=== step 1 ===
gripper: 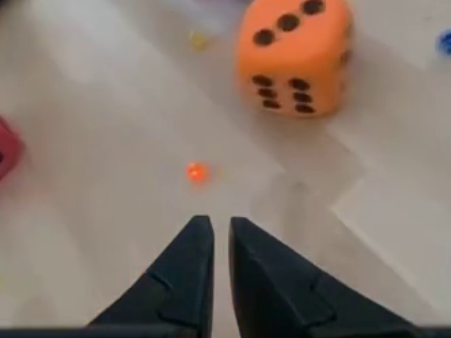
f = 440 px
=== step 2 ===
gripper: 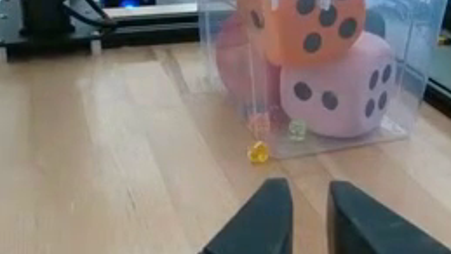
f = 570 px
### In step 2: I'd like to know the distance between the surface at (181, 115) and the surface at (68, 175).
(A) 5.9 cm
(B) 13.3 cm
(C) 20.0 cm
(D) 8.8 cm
(B)

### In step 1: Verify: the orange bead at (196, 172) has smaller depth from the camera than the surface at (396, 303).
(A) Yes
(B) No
(B)

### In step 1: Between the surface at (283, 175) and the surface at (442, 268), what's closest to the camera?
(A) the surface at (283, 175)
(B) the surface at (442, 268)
(B)

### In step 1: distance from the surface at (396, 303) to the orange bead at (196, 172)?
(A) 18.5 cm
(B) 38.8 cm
(A)

